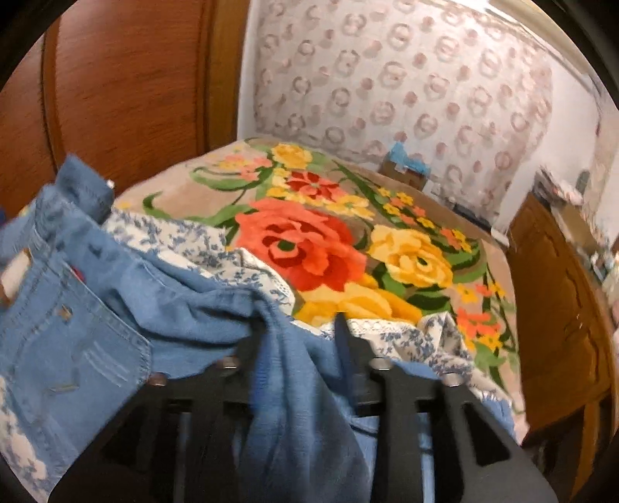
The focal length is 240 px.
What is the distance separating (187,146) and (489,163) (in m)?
1.841

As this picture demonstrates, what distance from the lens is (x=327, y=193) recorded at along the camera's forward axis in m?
0.877

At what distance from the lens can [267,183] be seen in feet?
2.795

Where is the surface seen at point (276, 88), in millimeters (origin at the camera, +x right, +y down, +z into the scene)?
(-210, -1327, 1538)

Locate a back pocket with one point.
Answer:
(77,341)

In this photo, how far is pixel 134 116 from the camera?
0.601 m

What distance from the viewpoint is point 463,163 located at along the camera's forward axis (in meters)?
1.288

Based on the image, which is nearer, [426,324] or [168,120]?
[426,324]

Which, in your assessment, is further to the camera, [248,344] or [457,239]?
[457,239]

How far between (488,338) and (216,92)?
2.105 metres

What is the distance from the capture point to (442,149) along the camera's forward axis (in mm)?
1329

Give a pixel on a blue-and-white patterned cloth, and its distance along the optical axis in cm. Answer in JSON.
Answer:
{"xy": [217, 255], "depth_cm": 47.0}

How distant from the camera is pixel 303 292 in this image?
533 millimetres

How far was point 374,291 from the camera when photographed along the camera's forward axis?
56.9 cm

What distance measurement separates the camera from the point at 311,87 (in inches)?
56.74

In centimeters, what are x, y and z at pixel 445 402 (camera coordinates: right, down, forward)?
(4.5, 4.6, 5.5)

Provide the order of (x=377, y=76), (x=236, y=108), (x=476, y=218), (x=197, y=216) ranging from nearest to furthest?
(x=197, y=216) → (x=377, y=76) → (x=476, y=218) → (x=236, y=108)

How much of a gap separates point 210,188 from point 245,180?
14.6 centimetres

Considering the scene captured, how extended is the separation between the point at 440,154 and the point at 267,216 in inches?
54.11
